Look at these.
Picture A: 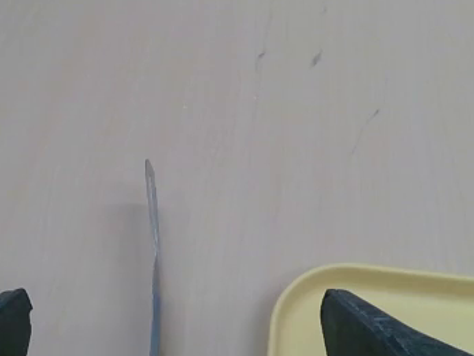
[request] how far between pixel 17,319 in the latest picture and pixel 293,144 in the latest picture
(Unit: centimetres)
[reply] 19.4 centimetres
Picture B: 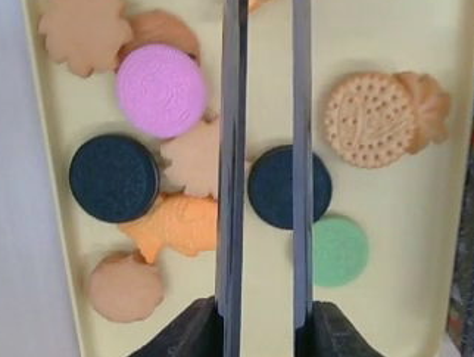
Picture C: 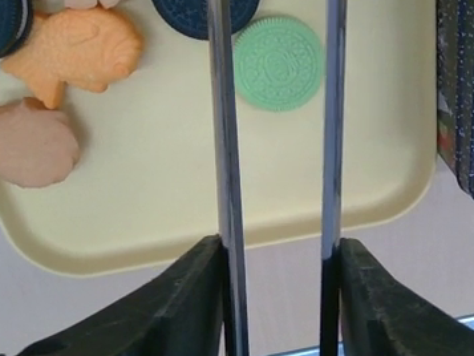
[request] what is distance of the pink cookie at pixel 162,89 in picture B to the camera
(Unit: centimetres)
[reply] 28.9 centimetres
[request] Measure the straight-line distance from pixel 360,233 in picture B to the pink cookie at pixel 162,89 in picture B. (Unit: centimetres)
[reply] 13.3 centimetres
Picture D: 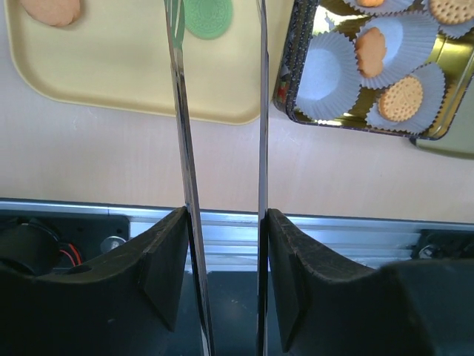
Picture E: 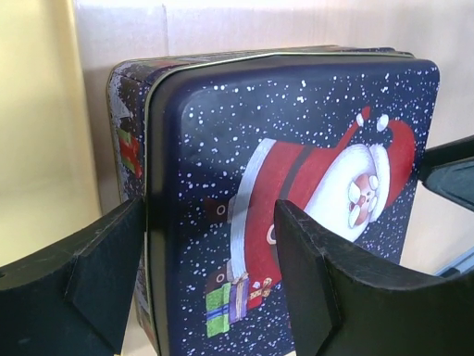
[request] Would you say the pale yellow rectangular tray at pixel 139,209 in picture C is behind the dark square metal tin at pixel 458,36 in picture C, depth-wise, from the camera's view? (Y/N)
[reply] Y
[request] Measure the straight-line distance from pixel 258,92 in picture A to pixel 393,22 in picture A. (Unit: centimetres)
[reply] 11.2 centimetres
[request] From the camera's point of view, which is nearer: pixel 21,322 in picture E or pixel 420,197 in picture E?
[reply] pixel 21,322 in picture E
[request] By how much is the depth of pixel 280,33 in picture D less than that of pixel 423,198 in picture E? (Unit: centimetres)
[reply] 14.4 centimetres
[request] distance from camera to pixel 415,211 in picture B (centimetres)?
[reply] 32.6 centimetres
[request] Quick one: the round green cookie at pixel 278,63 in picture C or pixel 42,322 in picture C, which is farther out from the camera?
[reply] pixel 42,322 in picture C
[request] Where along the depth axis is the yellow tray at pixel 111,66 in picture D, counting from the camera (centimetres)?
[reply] 25.2 centimetres
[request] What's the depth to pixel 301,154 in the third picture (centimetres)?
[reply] 26.5 centimetres
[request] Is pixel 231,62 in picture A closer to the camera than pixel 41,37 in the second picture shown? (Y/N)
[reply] N
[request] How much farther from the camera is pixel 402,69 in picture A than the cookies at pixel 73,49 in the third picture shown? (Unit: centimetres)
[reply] 11.5 centimetres
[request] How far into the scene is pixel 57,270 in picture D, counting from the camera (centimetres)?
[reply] 33.3 centimetres
